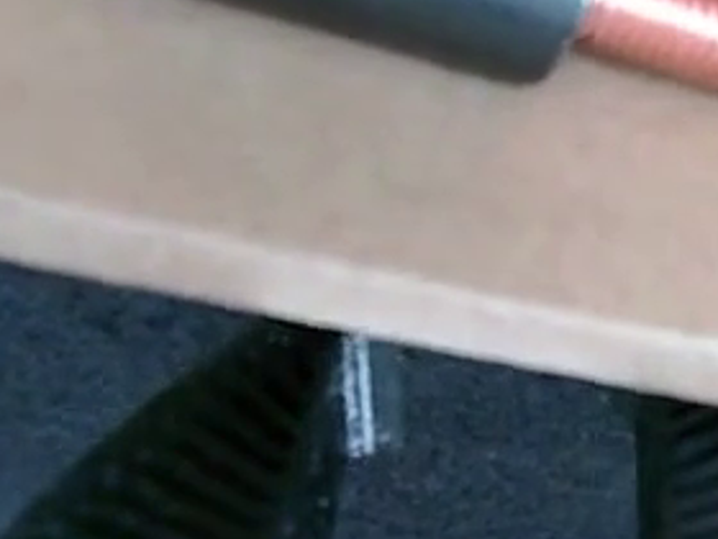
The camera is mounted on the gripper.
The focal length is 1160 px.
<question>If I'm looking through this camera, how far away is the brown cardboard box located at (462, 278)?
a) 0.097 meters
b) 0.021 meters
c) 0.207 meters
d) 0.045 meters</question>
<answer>a) 0.097 meters</answer>
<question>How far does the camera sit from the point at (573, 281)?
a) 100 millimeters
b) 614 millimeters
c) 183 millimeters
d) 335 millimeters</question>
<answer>a) 100 millimeters</answer>
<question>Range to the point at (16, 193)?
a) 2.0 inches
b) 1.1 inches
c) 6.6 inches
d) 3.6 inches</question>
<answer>d) 3.6 inches</answer>
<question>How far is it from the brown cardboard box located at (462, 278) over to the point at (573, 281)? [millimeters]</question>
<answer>10 millimeters</answer>
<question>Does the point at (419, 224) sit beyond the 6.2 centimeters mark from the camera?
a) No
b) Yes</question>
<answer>b) Yes</answer>
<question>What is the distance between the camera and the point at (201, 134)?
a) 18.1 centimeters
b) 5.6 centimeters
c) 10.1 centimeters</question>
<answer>c) 10.1 centimeters</answer>
